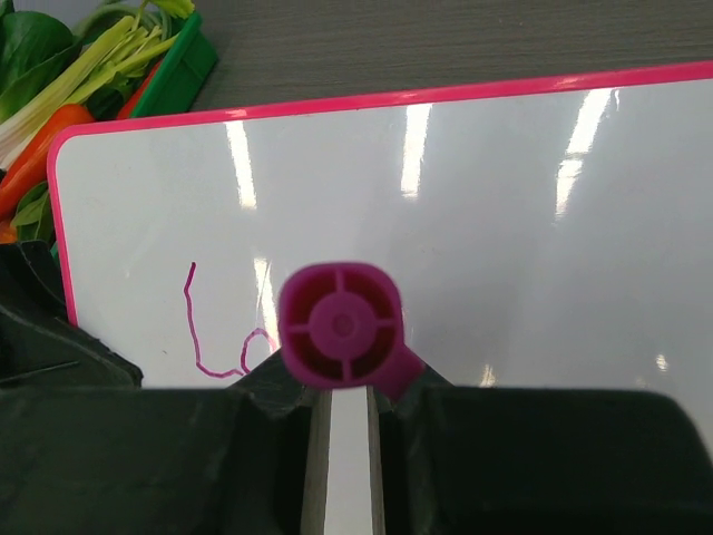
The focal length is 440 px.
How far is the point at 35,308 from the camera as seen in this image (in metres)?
0.251

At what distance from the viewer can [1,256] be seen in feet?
0.853

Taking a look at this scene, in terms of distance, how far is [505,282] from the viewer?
17.7 cm

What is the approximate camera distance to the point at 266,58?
530 millimetres

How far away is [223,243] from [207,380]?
76 mm

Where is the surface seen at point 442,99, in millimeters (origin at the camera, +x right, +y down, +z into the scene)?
(34, -66, 173)

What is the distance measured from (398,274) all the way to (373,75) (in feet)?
1.081

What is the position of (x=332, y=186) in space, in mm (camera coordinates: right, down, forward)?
(-11, -36, 194)

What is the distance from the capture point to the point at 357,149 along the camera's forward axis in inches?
7.37

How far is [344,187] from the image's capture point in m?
0.192

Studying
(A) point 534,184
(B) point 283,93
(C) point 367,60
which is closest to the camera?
(A) point 534,184

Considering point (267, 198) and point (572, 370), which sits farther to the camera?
point (267, 198)

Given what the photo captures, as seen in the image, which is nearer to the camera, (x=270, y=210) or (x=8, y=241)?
(x=270, y=210)

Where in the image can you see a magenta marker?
(340,326)

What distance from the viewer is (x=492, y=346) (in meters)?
0.182

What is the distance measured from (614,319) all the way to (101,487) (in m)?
0.179

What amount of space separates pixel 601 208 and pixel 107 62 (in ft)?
1.836

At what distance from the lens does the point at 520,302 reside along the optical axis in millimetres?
176
